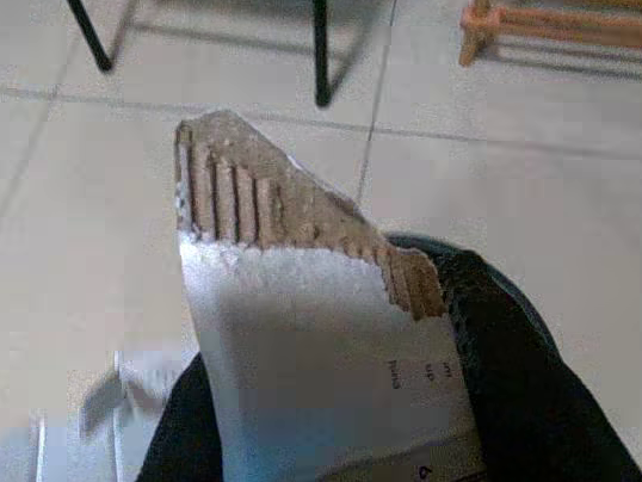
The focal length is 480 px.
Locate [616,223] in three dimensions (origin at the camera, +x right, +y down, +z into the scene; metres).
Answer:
(0.384, -0.022, 0.616)

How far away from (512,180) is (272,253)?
0.65m

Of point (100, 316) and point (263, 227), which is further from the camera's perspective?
point (100, 316)

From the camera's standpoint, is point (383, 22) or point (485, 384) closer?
point (485, 384)

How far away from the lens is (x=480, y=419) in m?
0.06

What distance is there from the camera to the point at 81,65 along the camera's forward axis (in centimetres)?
82.8

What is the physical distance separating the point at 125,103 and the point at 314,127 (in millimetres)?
320

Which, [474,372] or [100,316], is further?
[100,316]

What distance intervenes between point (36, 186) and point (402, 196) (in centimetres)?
57.4

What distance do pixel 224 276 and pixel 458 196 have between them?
632 millimetres

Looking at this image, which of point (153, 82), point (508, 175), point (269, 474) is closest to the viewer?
point (269, 474)

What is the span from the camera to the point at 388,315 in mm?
66

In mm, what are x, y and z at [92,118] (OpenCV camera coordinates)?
(-373, -200, 794)

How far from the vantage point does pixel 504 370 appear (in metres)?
0.06

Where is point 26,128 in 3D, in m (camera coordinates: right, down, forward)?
(-0.489, -0.188, 0.810)

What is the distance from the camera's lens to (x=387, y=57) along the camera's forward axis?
0.74 meters

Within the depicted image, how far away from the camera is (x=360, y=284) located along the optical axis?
0.215ft

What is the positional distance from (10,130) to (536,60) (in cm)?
85.0

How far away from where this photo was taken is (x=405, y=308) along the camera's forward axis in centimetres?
6.7

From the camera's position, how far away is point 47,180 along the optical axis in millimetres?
774

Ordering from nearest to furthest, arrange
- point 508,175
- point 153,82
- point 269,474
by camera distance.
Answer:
point 269,474
point 508,175
point 153,82

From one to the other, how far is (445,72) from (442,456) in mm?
733

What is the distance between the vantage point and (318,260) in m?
0.07
